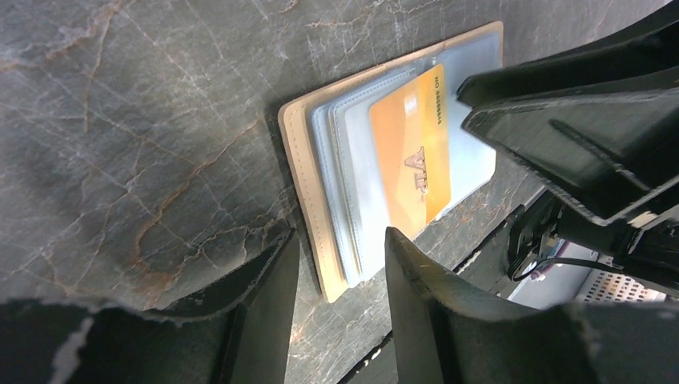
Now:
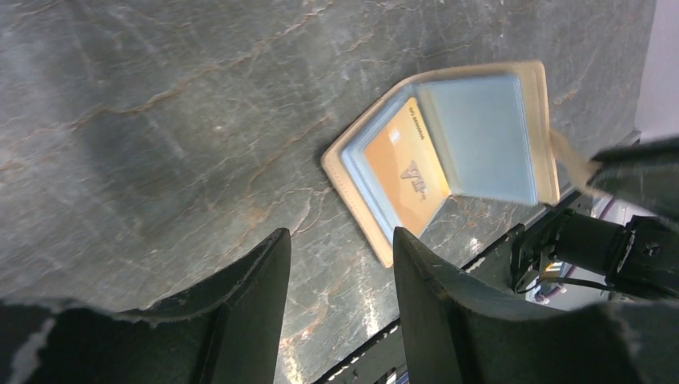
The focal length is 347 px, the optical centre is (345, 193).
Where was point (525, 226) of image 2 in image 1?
[525, 206]
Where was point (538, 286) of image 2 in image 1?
[535, 266]
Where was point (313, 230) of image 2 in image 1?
hidden
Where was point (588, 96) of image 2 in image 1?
hidden
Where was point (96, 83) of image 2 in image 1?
out of view
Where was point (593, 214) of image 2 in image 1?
hidden
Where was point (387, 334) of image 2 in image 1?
[369, 362]
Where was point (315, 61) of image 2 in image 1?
[226, 32]
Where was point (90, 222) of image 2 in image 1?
out of view
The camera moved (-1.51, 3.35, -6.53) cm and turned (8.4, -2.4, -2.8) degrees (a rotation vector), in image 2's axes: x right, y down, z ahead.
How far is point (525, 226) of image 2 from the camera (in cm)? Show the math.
In image 1: (525, 206)
Lens distortion: small
Without the rotation = (525, 206) rotated by (-8.4, 2.4, 2.8) degrees = (545, 268)
Shift in y = 268 - 226 = 42 px
Pixels from centre = 268 - 193 = 75 px
Depth = (focal length * move down - pixels from centre * move ahead) / shift = (347 * 3.35 - 75 * (-6.53)) / 42 = (1162.45 - (-489.75)) / 42 = 1652.2 / 42 = 39.3 cm
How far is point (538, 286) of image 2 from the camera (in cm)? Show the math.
In image 1: (535, 266)
Lens distortion: small
Without the rotation = (535, 266) rotated by (-8.4, 2.4, 2.8) degrees = (558, 334)
Shift in y = 334 - 286 = 48 px
Pixels from centre = 334 - 193 = 141 px
Depth = (focal length * move down - pixels from centre * move ahead) / shift = (347 * 3.35 - 141 * (-6.53)) / 48 = (1162.45 - (-920.73)) / 48 = 2083.18 / 48 = 43.4 cm
